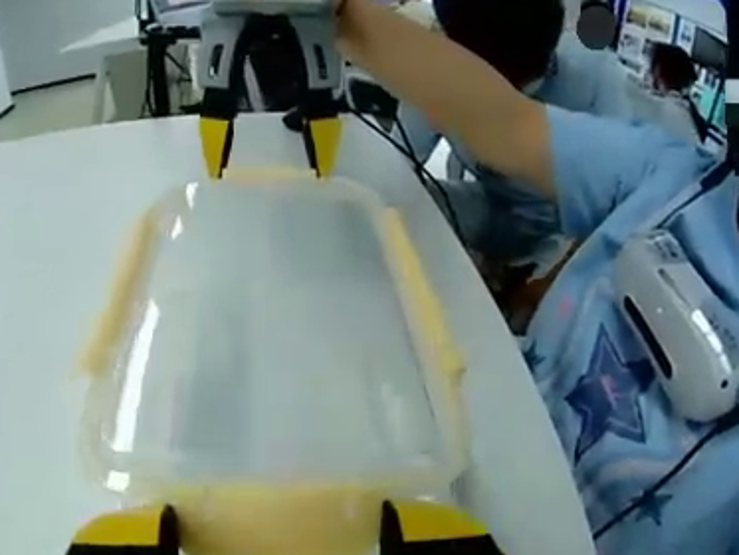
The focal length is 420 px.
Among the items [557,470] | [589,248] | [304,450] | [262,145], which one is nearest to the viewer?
[304,450]

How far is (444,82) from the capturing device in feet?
1.223

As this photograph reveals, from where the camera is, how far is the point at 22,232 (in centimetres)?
33.3

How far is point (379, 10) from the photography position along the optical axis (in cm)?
33.9

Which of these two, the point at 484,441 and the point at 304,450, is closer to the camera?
the point at 304,450

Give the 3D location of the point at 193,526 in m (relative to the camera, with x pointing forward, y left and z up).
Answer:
(0.092, 0.045, -0.068)

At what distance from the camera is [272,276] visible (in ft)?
0.879

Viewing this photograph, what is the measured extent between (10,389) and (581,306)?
0.502 m

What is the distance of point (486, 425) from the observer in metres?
0.262

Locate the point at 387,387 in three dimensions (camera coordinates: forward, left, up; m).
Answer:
(0.222, -0.011, -0.059)

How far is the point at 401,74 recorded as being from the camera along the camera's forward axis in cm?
37.2

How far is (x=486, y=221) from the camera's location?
91.8 cm

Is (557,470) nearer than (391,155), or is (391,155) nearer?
(557,470)

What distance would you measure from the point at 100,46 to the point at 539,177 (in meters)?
2.035

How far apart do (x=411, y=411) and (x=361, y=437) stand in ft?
0.103

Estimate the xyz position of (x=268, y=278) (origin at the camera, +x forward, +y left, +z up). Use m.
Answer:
(0.266, 0.065, 0.000)

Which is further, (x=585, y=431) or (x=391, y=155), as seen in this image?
(x=391, y=155)

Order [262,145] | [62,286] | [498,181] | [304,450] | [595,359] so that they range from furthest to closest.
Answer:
1. [498,181]
2. [262,145]
3. [595,359]
4. [62,286]
5. [304,450]

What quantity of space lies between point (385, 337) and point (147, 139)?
49.0 centimetres

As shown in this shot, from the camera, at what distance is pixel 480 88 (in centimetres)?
37.6

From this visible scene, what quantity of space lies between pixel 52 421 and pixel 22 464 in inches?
1.47

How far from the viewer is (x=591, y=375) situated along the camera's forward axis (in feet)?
1.107

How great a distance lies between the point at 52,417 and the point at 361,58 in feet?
1.316
